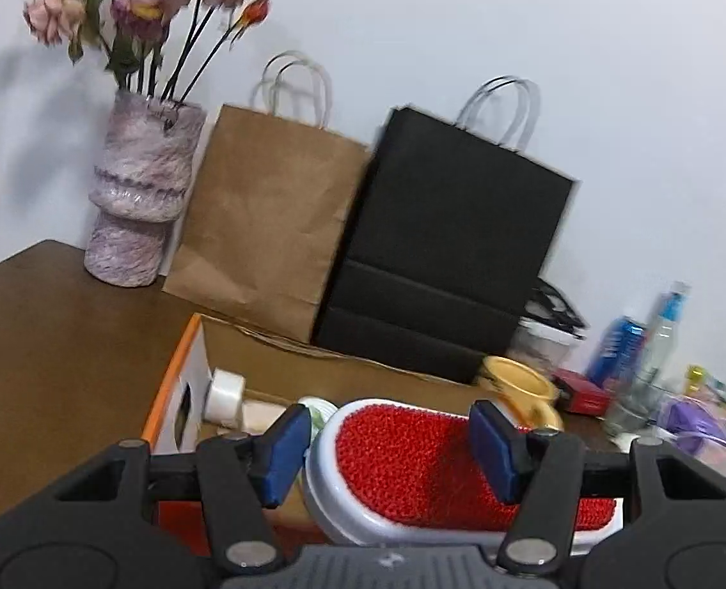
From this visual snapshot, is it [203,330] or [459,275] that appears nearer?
[203,330]

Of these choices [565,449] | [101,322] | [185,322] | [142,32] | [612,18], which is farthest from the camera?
[612,18]

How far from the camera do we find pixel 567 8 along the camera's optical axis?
58.4 centimetres

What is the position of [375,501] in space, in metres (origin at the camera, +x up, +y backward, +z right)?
(-0.057, -0.123, 0.003)

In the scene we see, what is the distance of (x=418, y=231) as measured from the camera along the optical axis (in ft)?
1.88

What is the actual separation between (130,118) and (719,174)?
37.41 inches

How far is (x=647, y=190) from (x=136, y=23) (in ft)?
2.54

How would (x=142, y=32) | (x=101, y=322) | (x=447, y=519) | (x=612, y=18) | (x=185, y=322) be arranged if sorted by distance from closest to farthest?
(x=447, y=519), (x=142, y=32), (x=101, y=322), (x=185, y=322), (x=612, y=18)

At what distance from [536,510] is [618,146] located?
753mm

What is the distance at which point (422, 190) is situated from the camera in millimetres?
561

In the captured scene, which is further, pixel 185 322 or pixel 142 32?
pixel 185 322

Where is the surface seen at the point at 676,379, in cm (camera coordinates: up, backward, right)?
(-17.4, -81.2, 63.6)

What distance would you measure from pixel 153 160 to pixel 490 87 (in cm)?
46.1

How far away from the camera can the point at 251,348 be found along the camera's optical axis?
433 millimetres

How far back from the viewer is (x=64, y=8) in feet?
1.17

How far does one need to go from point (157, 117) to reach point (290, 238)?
0.23 m

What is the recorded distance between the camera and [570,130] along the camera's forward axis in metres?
0.65

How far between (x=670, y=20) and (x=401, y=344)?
714 millimetres

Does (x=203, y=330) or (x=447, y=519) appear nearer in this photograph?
(x=447, y=519)

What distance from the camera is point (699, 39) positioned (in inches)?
23.67

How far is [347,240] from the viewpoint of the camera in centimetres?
59.1

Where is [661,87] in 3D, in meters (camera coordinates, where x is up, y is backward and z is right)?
(0.350, -0.630, 0.492)

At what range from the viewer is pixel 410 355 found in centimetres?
61.6
